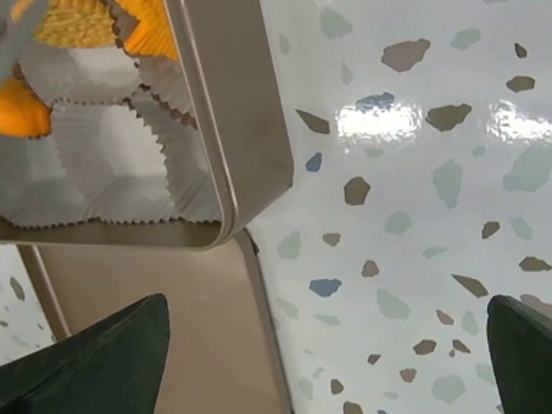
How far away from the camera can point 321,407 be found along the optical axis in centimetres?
34.2

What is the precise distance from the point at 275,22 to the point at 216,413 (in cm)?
26.3

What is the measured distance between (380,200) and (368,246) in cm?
2.7

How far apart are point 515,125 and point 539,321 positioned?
0.423 feet

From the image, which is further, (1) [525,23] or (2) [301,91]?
(2) [301,91]

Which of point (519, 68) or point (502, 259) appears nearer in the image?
point (519, 68)

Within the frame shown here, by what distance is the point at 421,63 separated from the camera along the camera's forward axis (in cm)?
23.1

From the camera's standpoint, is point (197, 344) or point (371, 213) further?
point (197, 344)

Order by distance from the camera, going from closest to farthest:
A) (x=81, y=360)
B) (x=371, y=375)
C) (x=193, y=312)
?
(x=81, y=360), (x=371, y=375), (x=193, y=312)

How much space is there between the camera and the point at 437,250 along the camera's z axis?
0.261m

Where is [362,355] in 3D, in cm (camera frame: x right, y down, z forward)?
(4.9, 8.3, 30.9)

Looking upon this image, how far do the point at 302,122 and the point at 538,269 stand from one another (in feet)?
0.416

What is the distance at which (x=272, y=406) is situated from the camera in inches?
14.04

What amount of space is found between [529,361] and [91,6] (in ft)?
0.766

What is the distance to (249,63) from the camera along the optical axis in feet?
0.813

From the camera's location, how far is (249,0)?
249 mm

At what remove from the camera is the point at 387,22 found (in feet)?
0.758

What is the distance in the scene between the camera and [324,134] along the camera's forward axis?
0.265 meters

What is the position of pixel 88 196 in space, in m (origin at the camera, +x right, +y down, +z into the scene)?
(-0.103, -0.005, 0.323)

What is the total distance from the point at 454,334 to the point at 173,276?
0.564 ft

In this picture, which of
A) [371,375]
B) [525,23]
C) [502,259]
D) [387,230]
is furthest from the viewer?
[371,375]

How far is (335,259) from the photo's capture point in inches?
11.47

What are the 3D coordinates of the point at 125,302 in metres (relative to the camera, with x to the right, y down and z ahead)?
(-0.100, 0.064, 0.385)
